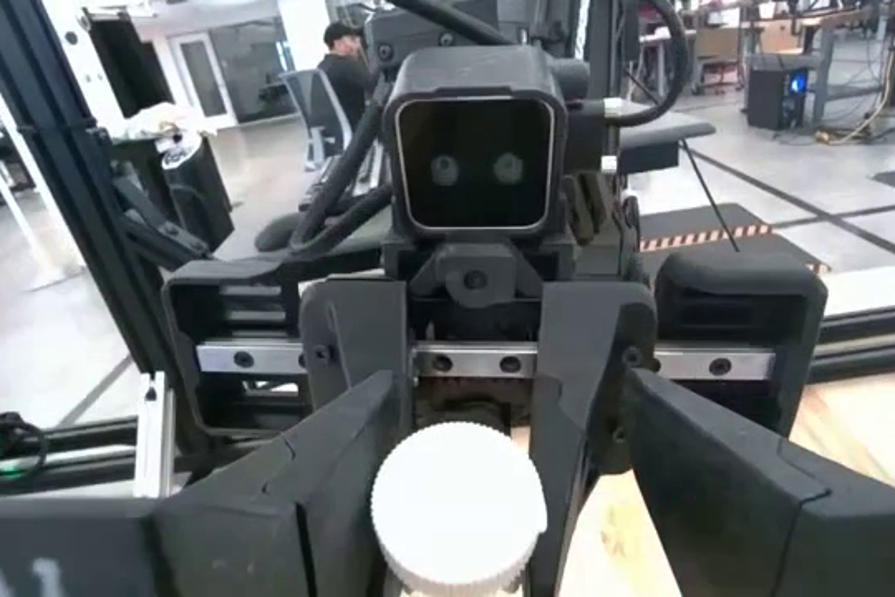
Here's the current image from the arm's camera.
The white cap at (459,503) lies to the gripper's left.
